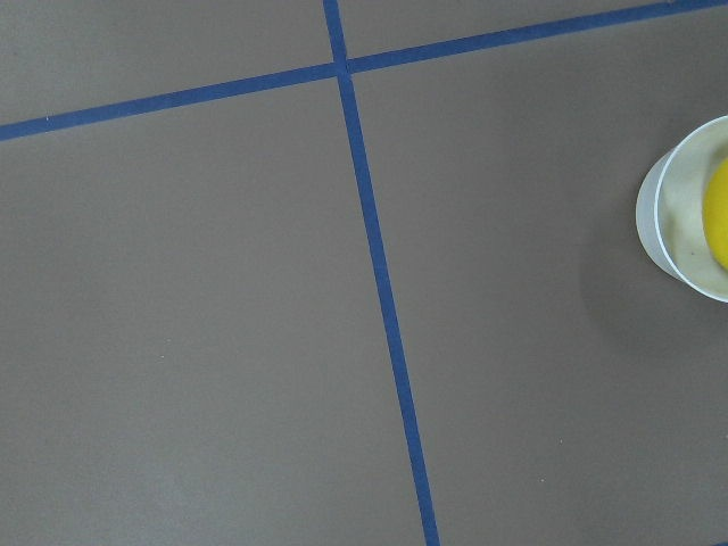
(1) Depth to pixel (462, 214), please. (Unit: mm)
Solution: approximately 399 mm
(2) What is the distance between the camera and pixel (560, 321) in mm?
Solution: approximately 405 mm
(3) the depth at pixel (31, 404) in mm?
Solution: approximately 393 mm
(4) How far away from the viewer does pixel (46, 383) sit in mm?
Solution: approximately 393 mm
(5) What depth does the camera see pixel (211, 79) at in mm?
Solution: approximately 389 mm
